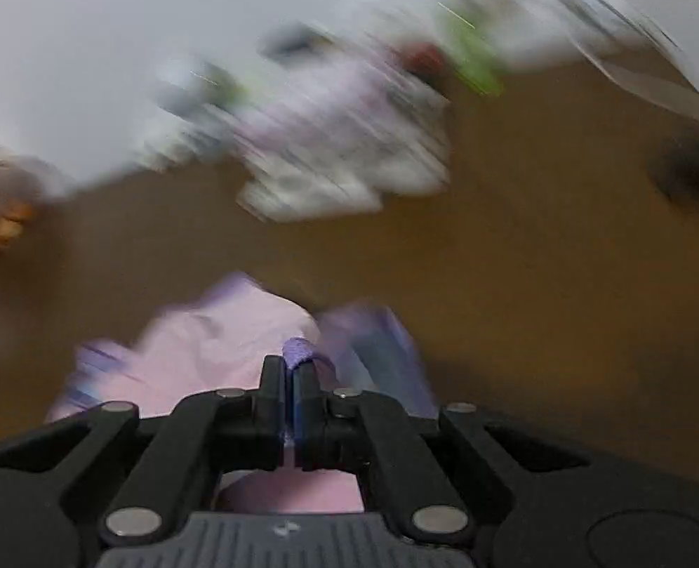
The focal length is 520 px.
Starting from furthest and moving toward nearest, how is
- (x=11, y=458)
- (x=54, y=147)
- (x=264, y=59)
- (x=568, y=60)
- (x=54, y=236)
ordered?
(x=54, y=147), (x=54, y=236), (x=264, y=59), (x=568, y=60), (x=11, y=458)

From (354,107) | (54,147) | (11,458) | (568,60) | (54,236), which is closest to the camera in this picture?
(11,458)

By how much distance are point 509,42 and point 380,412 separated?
519mm

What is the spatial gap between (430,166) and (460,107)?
100mm

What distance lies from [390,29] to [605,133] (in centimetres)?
26.8

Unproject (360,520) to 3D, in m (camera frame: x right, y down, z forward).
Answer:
(0.002, 0.029, 0.060)

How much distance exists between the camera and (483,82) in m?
0.494

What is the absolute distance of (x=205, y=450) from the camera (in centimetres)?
8.0

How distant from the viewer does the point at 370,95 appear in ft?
1.253

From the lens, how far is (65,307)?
52.1 centimetres

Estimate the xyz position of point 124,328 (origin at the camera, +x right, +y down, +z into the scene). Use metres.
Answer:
(-0.201, 0.043, 0.441)

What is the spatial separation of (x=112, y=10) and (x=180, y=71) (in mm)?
150

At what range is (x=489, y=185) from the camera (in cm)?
37.9

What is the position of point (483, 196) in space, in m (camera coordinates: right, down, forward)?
(0.100, -0.063, 0.373)

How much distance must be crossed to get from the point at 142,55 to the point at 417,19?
0.379 m

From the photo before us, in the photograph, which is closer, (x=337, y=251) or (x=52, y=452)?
(x=52, y=452)

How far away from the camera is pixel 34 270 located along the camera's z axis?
0.643 metres

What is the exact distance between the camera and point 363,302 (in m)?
0.349

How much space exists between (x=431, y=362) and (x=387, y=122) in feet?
0.658

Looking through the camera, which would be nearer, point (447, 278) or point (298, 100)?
point (447, 278)

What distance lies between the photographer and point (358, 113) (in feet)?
1.295

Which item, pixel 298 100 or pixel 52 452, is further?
pixel 298 100

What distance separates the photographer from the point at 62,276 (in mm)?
583
